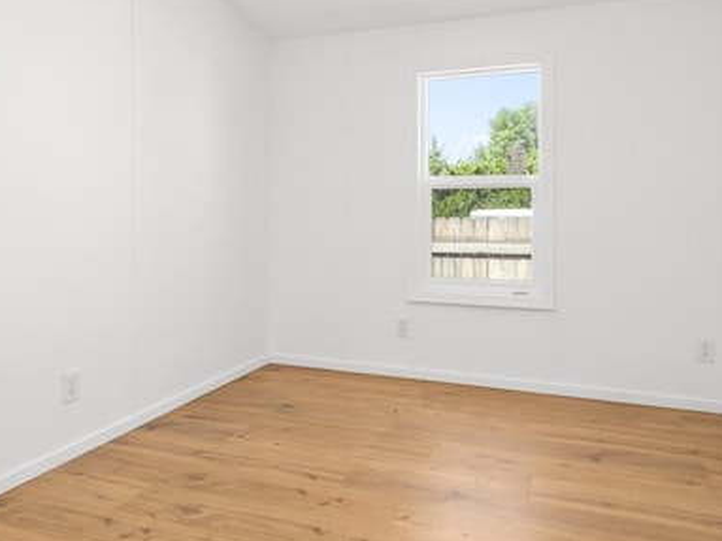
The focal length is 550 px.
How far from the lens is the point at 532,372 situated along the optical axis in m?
3.47

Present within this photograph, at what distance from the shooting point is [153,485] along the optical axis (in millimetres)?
2262

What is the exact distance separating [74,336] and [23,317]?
0.28 metres

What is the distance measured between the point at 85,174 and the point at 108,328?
73cm

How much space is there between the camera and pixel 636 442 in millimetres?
2682

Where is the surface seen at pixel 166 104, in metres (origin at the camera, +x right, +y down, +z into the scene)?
(-1.04, -0.90, 2.92)

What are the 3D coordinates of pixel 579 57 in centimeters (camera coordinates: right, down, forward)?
(132, -129, 320)

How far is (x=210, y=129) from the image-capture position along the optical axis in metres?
3.30

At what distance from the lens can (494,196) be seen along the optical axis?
3.58 m

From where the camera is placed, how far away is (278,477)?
91.7 inches

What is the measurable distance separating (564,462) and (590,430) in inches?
18.2

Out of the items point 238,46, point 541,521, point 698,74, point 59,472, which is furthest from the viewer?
point 238,46

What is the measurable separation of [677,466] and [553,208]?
154cm

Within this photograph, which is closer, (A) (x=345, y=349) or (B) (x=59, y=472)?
(B) (x=59, y=472)

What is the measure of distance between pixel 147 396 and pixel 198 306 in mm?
583

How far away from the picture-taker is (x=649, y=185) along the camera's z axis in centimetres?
313

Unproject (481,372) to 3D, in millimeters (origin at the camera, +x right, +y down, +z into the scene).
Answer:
(772, 631, 3589)

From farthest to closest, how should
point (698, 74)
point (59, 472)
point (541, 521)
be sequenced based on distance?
point (698, 74) > point (59, 472) > point (541, 521)

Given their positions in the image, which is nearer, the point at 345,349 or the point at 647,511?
the point at 647,511

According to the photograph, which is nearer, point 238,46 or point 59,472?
point 59,472

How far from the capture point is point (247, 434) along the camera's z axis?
9.13 feet

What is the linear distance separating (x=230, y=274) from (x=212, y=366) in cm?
58

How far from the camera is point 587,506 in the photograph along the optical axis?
2084mm
